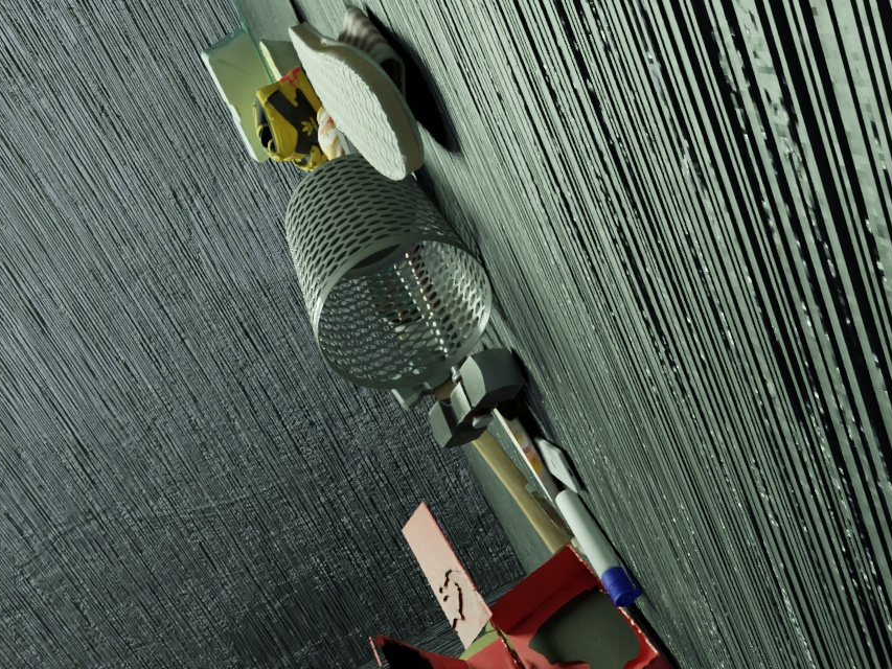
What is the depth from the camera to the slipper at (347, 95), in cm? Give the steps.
Edge pixels: (345, 15), (421, 167)
Real size across the view: about 13.6 cm
Apparent size = sqrt((421 - 345)^2 + (167 - 15)^2) = 170 px
Focal length: about 960 px
Depth = focal length * real size / apparent size = 960 * 13.6 / 170 = 76.8 cm
